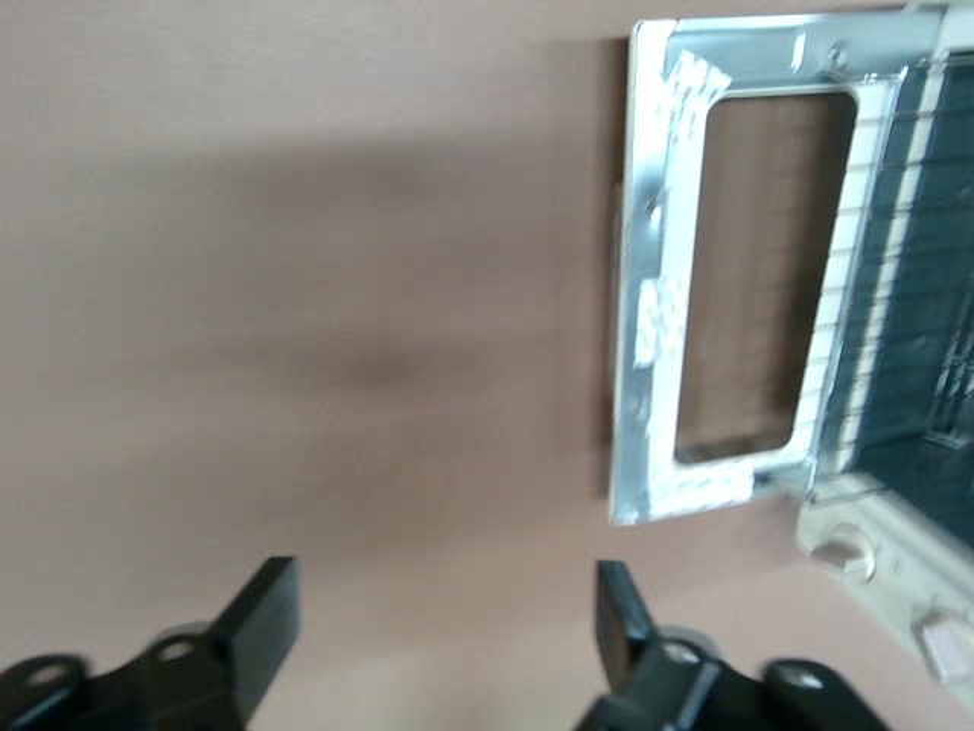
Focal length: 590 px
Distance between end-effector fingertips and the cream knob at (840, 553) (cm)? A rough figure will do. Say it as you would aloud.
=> Thirty-five centimetres.
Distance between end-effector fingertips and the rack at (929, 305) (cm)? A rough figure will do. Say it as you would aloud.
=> Thirty-seven centimetres.
